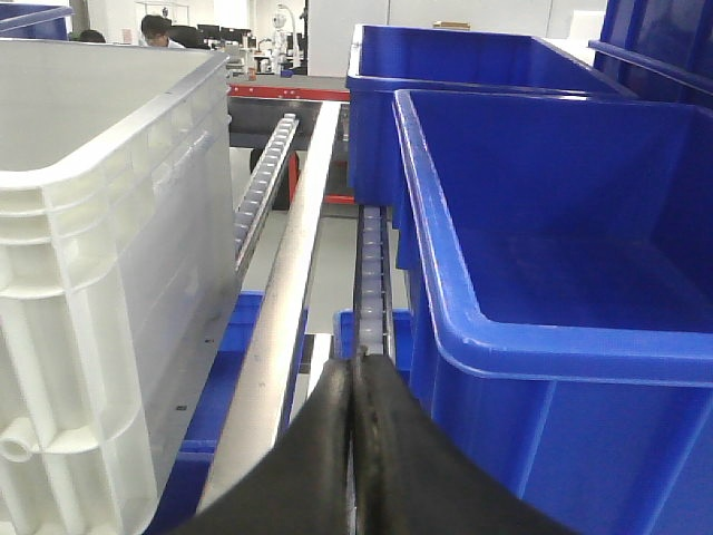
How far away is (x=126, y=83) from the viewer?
17.42 inches

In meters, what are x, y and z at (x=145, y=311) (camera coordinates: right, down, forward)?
(-0.115, 0.035, 0.303)

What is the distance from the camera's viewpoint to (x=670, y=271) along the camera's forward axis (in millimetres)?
623

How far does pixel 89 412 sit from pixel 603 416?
0.227m

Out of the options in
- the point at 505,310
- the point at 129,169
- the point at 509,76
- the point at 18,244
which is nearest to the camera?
the point at 18,244

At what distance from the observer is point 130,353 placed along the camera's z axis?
0.894 ft

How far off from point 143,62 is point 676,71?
2.180ft

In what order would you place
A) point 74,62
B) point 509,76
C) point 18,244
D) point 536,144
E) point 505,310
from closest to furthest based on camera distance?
point 18,244 → point 74,62 → point 505,310 → point 536,144 → point 509,76

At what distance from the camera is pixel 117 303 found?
256 millimetres

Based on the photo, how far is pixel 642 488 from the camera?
251 mm

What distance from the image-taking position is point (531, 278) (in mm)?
597

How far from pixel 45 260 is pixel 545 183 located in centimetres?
55.9

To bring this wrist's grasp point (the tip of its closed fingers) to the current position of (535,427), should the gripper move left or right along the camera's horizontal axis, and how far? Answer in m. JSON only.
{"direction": "right", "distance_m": 0.073}

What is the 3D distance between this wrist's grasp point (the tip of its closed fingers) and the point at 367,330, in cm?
39.4

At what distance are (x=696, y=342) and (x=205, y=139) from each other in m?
0.316

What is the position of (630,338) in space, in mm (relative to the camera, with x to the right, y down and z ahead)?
(104, 35, 214)

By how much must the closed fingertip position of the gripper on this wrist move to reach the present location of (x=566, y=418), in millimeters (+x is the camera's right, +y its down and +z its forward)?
(86, 40, 109)

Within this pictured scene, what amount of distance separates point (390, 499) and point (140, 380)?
26.8cm

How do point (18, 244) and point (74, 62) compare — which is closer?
point (18, 244)

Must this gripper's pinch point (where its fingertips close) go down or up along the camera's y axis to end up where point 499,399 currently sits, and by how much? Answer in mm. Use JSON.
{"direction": "down", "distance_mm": 32}

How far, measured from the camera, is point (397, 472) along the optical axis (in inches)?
3.11

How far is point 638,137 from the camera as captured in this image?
0.624m

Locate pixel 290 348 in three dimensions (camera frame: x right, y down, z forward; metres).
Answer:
(-0.052, 0.078, 0.429)

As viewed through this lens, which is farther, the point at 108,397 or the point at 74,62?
the point at 74,62

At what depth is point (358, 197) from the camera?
736 mm

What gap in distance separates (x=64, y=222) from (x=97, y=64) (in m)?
0.276
